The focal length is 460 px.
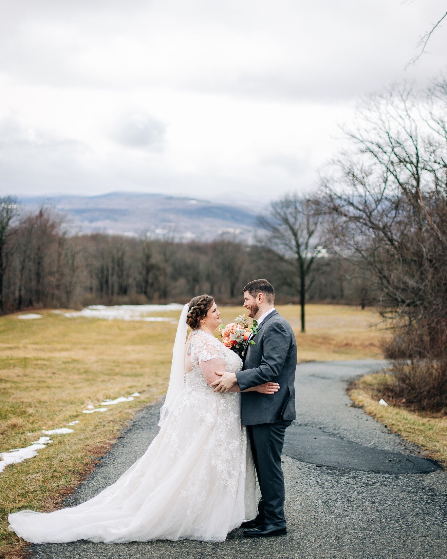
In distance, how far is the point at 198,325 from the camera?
4.88 meters

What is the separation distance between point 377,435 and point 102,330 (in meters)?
31.9

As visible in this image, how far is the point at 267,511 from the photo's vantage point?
14.8 ft

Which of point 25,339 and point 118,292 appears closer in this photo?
point 25,339

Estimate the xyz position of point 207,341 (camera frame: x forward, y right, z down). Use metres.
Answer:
(4.68, -0.16, 0.63)

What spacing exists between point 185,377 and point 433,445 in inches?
191

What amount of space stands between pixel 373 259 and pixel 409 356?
3.14 m

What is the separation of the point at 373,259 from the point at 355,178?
103 inches

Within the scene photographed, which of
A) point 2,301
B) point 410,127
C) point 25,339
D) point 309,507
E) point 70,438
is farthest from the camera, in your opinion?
point 2,301

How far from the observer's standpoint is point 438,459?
677cm

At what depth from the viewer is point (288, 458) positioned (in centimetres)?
698

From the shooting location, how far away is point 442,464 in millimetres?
6594

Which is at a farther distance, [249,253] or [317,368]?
[249,253]

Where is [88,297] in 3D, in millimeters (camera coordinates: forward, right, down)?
(63500, -18738, 2479)

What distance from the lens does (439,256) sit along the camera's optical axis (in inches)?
460

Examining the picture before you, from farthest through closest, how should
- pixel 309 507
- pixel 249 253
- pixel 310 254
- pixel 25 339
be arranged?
1. pixel 249 253
2. pixel 310 254
3. pixel 25 339
4. pixel 309 507

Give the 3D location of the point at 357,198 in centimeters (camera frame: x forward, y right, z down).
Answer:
(1440, 421, -255)

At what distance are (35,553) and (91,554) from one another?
19.7 inches

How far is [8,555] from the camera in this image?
12.9 ft

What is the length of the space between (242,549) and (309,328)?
126 ft

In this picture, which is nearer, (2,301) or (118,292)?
(2,301)

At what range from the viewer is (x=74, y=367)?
61.9 feet

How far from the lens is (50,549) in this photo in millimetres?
4086
